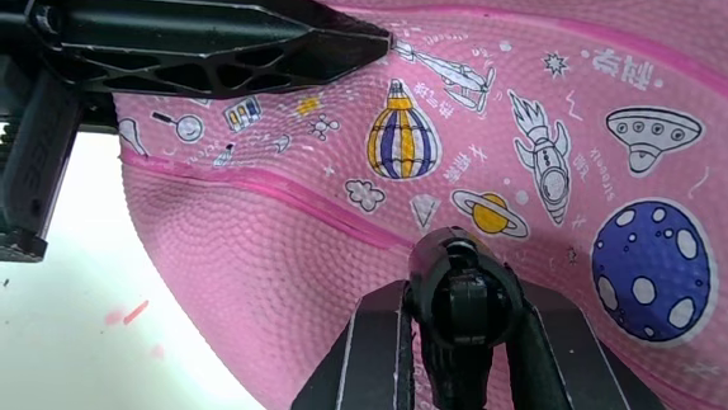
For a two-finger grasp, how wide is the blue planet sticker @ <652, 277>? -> Around 2.2 centimetres.
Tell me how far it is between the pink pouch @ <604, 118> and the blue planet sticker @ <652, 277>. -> Around 3.1 centimetres.
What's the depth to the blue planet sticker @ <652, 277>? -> Around 9.1 centimetres.
